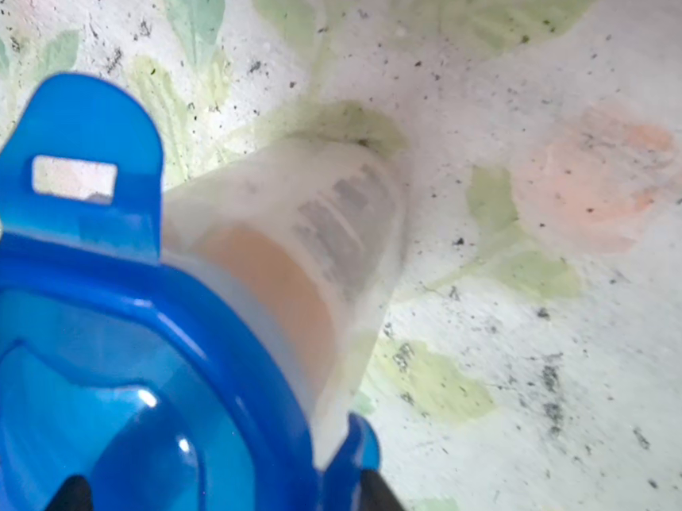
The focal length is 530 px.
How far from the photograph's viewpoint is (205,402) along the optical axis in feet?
0.294

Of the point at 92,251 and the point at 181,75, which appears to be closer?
the point at 92,251

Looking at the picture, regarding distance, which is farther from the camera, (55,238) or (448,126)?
(448,126)

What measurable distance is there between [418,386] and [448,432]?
0.021 meters

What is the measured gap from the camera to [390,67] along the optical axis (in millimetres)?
203

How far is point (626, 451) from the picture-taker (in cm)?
23.4

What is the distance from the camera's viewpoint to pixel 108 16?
0.220 m

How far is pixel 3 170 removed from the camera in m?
0.085

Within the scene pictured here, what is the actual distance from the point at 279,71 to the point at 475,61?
0.073 metres

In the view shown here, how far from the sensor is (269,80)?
0.703 ft

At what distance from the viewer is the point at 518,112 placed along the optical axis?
0.655 feet

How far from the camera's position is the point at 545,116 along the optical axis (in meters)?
0.198

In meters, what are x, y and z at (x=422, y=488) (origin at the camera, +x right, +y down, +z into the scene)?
(0.032, 0.094, 0.263)

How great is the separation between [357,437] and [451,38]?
0.452ft

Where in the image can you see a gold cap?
[263,287]

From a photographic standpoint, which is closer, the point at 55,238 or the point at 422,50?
the point at 55,238

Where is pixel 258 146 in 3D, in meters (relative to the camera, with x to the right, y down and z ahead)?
(-0.036, -0.044, 0.225)

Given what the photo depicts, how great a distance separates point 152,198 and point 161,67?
0.541 ft
